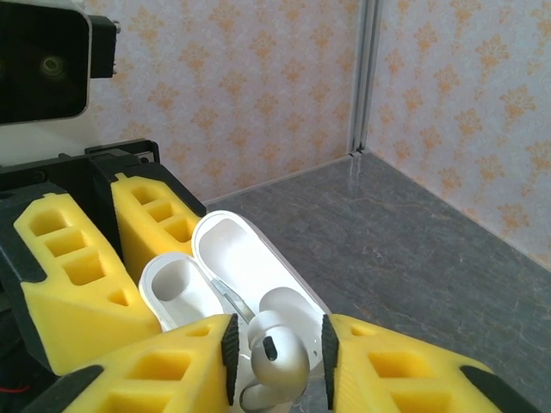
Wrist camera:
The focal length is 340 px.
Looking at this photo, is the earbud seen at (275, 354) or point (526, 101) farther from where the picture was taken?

The more distant is point (526, 101).

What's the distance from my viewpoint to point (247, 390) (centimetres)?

Roughly 9.4 cm.

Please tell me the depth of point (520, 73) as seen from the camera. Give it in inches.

Maybe 20.7 in.

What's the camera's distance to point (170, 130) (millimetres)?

695 mm, roughly.

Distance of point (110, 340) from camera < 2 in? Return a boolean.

false

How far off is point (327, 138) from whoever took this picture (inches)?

35.3 in or so.

